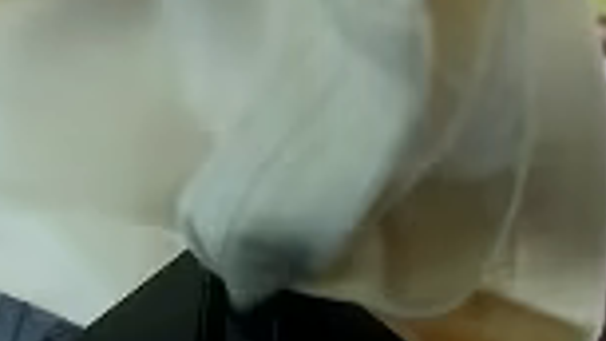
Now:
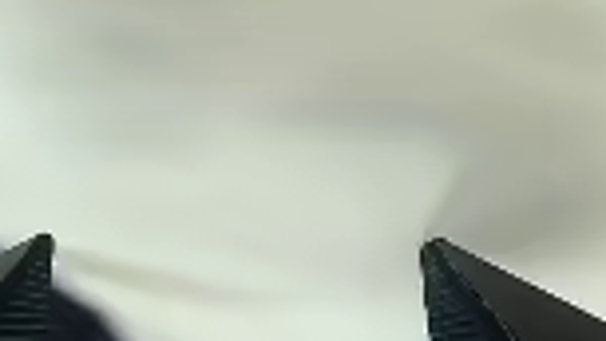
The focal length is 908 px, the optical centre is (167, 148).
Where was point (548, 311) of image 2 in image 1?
on the gripper
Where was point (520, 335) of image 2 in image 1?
on the gripper
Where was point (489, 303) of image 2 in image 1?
on the gripper
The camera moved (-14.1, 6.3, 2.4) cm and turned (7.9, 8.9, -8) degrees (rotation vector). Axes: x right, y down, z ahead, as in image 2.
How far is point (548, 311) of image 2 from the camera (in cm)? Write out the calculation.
Match in image 1: it moves with the camera, so can't triangulate
Depth ≈ 13.9 cm
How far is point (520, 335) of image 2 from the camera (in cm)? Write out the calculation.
Match in image 1: it moves with the camera, so can't triangulate
Depth ≈ 13.8 cm
